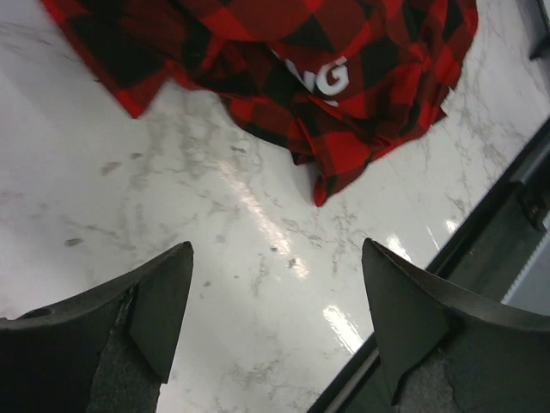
Which way should I jog the tool to line it up with the shirt at x=344, y=52, left or right? Tell me briefly.
=> From what I can see, right.
Would the gripper still be short of the shirt at x=344, y=52 after advancing 30 cm in the direction it points? (yes/no)
=> No.
